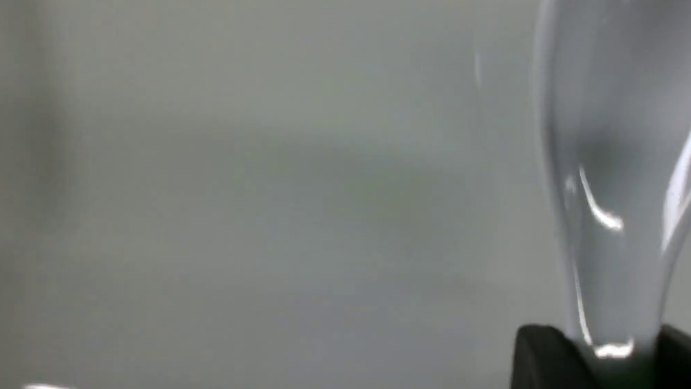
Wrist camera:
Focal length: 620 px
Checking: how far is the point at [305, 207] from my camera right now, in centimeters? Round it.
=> ~18 centimeters
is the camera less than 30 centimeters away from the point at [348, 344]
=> yep
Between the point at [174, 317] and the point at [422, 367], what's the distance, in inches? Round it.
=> ~3 inches
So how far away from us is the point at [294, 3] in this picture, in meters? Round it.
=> ~0.16 meters
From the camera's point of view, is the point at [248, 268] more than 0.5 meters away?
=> nope
